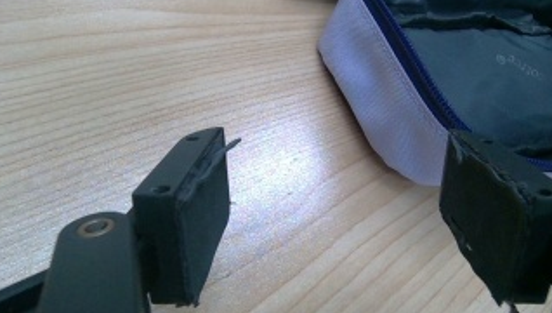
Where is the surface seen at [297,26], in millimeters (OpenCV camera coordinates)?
(12, -67, 196)

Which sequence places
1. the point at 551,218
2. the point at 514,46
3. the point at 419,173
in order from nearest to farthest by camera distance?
the point at 551,218 < the point at 419,173 < the point at 514,46

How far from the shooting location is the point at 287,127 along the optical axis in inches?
6.49

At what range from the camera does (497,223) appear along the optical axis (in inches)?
2.94

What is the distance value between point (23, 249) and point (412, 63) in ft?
0.47

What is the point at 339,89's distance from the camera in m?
0.18

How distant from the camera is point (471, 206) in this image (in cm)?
8.5

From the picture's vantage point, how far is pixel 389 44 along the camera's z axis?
0.490 feet

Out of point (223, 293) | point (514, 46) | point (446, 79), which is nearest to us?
point (223, 293)

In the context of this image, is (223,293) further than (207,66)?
No

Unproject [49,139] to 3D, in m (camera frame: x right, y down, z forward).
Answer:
(-0.077, -0.006, 0.137)

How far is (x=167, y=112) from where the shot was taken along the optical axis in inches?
6.05

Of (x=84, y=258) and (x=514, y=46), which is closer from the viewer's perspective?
(x=84, y=258)

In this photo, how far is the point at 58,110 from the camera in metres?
0.14

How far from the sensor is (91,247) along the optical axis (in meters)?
0.07

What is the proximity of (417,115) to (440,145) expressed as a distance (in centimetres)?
1.4

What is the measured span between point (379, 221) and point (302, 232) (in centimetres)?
3.5

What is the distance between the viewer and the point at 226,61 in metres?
0.17

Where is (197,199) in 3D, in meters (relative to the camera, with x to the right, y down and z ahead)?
(-0.017, 0.009, 0.082)

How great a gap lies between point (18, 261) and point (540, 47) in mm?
302

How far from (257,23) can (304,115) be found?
0.181ft

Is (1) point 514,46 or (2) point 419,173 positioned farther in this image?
(1) point 514,46

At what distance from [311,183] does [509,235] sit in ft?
0.30
